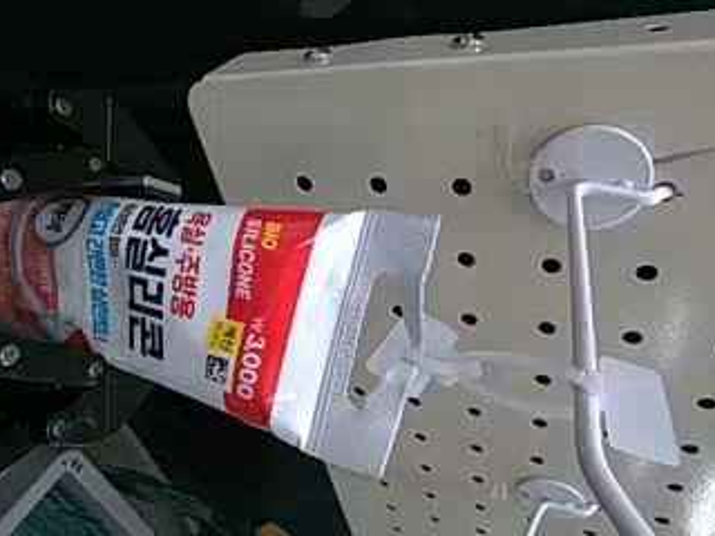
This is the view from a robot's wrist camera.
Point to a red-and-white tube. -> [284, 324]
What's the depth to the point at [195, 152]? -> About 20.8 cm
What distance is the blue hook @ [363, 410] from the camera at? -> This photo doesn't show any blue hook.
